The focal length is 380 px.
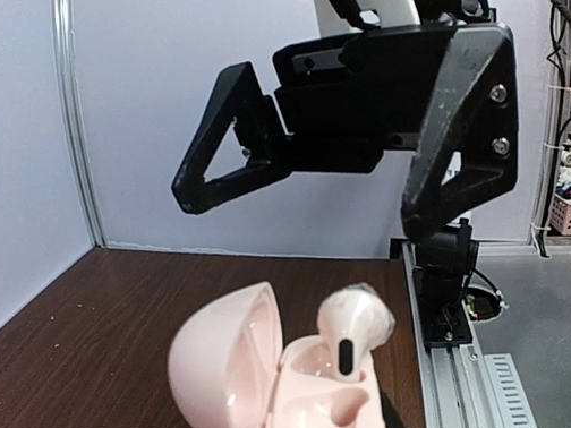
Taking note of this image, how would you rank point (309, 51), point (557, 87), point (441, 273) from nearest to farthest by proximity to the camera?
point (309, 51) → point (441, 273) → point (557, 87)

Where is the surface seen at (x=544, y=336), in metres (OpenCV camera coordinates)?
(0.367, 0.179, 0.438)

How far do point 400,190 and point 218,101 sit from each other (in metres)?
0.599

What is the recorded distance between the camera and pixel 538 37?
1.740 ft

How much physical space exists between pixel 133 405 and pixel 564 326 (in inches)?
24.13

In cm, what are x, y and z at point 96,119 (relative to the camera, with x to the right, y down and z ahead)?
(-43.5, -21.3, 78.6)

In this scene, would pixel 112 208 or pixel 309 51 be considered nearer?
pixel 309 51

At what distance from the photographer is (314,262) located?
71.5 centimetres

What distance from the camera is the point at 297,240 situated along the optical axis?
31.15 inches

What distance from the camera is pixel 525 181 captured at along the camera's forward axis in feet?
2.104

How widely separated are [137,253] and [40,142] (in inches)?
12.92

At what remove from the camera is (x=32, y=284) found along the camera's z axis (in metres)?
0.669

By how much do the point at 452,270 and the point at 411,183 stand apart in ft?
1.436

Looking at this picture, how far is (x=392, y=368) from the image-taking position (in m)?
0.443

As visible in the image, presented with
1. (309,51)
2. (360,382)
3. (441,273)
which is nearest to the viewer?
(360,382)

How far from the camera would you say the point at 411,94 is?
0.488 feet

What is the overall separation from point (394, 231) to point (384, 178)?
11.6cm

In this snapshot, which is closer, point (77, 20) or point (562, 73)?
point (562, 73)

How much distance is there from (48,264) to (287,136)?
29.53 inches

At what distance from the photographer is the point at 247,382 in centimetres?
6.7

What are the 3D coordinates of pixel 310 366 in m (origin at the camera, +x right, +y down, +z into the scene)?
(0.005, 0.033, 0.078)

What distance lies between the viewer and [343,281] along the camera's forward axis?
647 millimetres

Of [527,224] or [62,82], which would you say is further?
[62,82]
